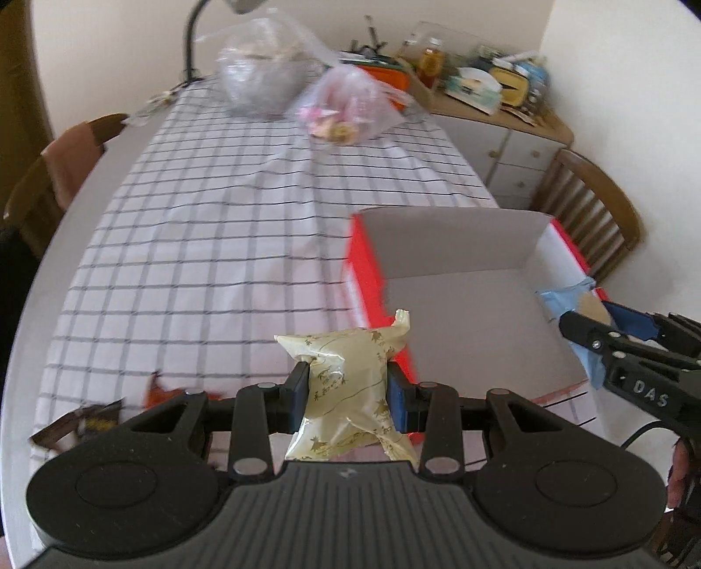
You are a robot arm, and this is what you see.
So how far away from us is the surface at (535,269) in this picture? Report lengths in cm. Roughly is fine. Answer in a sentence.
The camera sees the surface at (535,269) at a depth of 42cm.
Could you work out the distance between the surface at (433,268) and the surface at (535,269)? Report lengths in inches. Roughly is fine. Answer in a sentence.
Measured in 3D, the distance from the surface at (433,268) to the surface at (535,269) is 6in.
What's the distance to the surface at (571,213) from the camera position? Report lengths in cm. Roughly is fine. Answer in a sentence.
The camera sees the surface at (571,213) at a depth of 92cm.
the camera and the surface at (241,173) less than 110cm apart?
Yes
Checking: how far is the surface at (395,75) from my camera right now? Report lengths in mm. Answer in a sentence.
The surface at (395,75) has a depth from the camera of 580mm.
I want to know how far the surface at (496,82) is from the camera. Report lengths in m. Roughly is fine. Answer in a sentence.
The surface at (496,82) has a depth from the camera of 0.75m.
